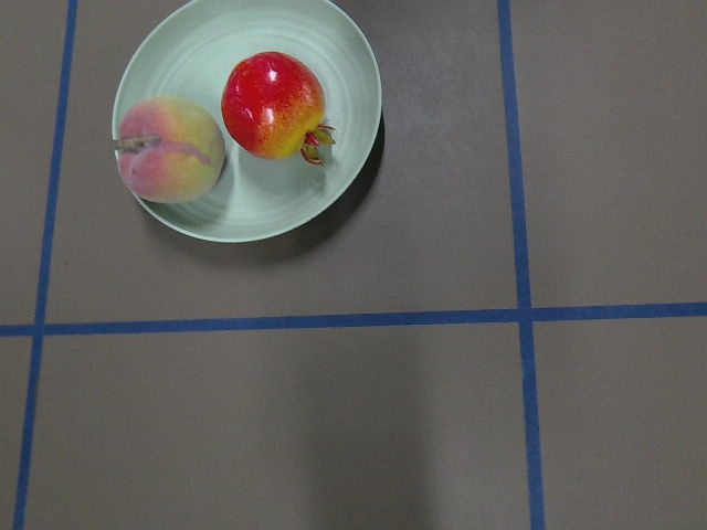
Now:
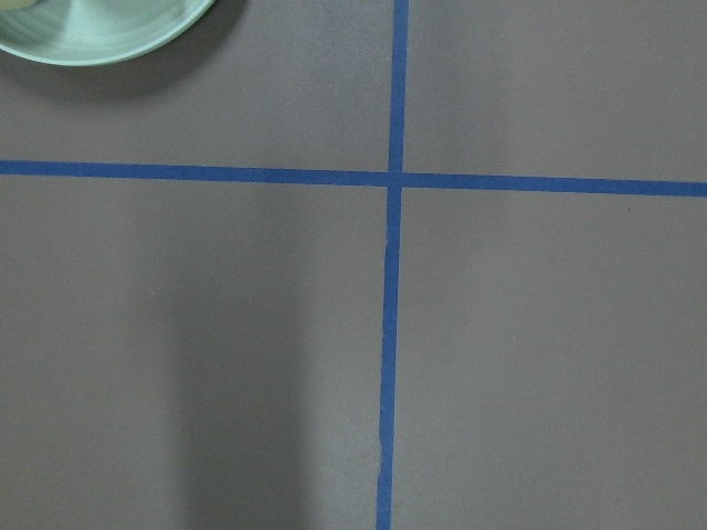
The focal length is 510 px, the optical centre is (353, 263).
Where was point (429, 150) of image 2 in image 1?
[555, 286]
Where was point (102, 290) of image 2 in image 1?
[264, 433]
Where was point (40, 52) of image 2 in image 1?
[211, 231]
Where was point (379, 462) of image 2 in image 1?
out of view
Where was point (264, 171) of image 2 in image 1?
[403, 315]
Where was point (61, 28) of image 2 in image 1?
[225, 207]
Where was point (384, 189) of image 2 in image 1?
[516, 324]
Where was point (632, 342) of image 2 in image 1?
out of view
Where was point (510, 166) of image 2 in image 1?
[637, 295]
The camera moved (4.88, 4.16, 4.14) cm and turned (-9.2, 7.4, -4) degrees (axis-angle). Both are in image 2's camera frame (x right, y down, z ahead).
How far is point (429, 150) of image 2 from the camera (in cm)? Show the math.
In image 1: (555, 286)
Lens distortion: small
Corrected for the turn = (555, 286) rotated by (9.2, -7.4, 4) degrees = (483, 216)
Shift in y = 216 − 150 = 66 px
Pixels from centre = 216 − 263 = -47 px
Depth = (focal length × move down − pixels from centre × move ahead) ÷ shift = (510 × 4.16 − (-47) × 4.14) ÷ 66 = (2121.6 − (-194.58)) ÷ 66 = 2316.18 ÷ 66 = 35.1 cm
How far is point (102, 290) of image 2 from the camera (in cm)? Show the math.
In image 1: (264, 433)
Lens distortion: small
Corrected for the turn = (264, 433) rotated by (9.2, -7.4, 4) degrees = (190, 341)
Shift in x = 190 − 102 = 88 px
Pixels from centre = 190 − 353 = -163 px
Depth = (focal length × move right − pixels from centre × move ahead) ÷ shift = (510 × 4.88 − (-163) × 4.14) ÷ 88 = (2488.8 − (-674.82)) ÷ 88 = 3163.62 ÷ 88 = 36.0 cm
